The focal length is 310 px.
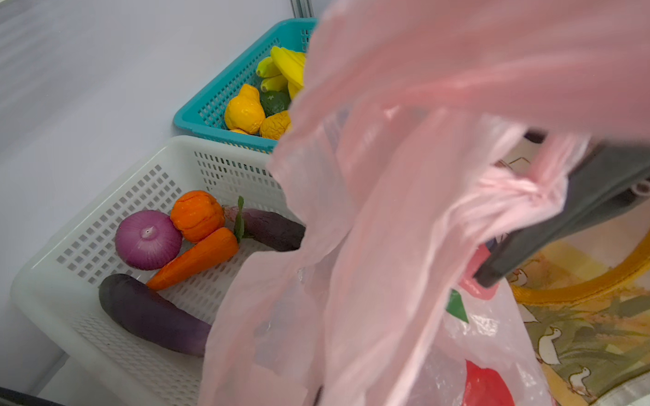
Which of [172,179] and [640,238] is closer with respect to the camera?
[640,238]

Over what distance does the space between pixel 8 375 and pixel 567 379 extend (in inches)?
23.94

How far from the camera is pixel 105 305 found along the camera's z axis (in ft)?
1.24

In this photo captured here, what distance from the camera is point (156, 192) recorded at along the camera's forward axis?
0.46 metres

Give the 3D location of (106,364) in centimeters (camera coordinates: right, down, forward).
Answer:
(-18.3, 12.8, 26.0)

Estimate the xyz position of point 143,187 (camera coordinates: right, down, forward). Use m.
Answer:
(-0.250, -0.019, 0.444)

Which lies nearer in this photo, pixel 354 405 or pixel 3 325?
pixel 354 405

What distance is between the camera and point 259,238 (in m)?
0.41

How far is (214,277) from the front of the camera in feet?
1.36

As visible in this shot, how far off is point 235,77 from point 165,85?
13.1 cm

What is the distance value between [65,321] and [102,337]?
3.5cm

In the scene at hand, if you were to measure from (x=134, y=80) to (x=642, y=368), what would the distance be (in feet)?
2.04

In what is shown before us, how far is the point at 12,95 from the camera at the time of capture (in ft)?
1.14

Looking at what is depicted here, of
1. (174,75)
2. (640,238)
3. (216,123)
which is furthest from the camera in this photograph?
(216,123)

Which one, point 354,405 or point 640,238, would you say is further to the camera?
point 640,238

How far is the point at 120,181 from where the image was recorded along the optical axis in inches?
16.79

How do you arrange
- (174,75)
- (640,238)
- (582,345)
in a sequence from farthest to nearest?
1. (174,75)
2. (582,345)
3. (640,238)

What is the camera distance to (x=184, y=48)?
509 mm

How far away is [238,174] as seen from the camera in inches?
17.18

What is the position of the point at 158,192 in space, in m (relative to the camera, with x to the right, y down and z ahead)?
(-0.238, -0.013, 0.459)

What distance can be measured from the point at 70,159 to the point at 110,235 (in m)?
0.10

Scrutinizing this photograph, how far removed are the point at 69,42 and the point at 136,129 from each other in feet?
0.37

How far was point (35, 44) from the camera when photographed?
357 millimetres
